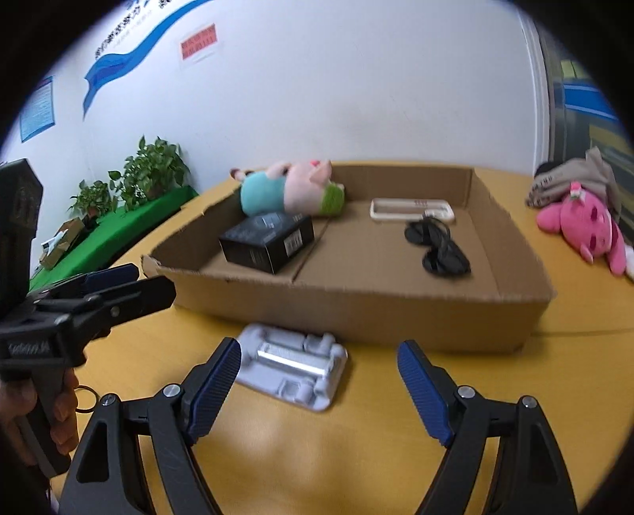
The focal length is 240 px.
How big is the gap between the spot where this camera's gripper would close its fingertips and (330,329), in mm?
79

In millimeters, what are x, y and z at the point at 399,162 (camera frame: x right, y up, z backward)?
(299, 416, -801)

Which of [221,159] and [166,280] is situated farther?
[221,159]

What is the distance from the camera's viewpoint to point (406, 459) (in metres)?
0.127

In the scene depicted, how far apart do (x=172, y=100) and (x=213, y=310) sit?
4.169 ft

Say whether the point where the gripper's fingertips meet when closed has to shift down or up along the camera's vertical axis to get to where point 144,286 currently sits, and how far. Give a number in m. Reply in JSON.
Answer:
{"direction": "up", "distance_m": 0.031}

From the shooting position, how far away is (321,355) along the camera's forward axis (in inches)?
7.58

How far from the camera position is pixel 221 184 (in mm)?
901

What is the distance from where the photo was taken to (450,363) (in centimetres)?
18.2

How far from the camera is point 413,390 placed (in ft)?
0.288

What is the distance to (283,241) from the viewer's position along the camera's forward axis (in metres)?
0.308

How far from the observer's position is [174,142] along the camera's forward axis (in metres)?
1.003

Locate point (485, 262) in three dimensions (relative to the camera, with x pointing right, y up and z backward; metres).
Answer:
(0.221, 0.016, -0.271)

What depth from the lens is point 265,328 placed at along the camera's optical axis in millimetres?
228

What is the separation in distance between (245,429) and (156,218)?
1.180m

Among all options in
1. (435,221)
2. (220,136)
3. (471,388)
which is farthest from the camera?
(220,136)

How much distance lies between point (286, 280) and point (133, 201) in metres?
1.272

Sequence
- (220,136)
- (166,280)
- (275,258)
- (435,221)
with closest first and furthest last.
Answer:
(166,280)
(275,258)
(435,221)
(220,136)

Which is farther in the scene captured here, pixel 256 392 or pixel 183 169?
pixel 183 169

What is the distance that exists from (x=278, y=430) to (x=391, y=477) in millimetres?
93

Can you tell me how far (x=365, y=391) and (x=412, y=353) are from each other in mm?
105

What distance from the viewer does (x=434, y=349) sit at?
0.191 meters

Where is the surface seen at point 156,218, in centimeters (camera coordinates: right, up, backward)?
(-79.9, 28.0, -98.9)

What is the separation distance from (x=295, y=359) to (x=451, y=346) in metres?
0.133

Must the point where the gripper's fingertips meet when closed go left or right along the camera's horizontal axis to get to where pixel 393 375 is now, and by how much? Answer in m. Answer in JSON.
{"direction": "right", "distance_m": 0.062}

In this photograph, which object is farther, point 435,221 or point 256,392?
point 435,221

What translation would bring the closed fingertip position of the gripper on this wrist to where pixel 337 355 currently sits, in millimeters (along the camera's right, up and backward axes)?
(14, -28, -58)
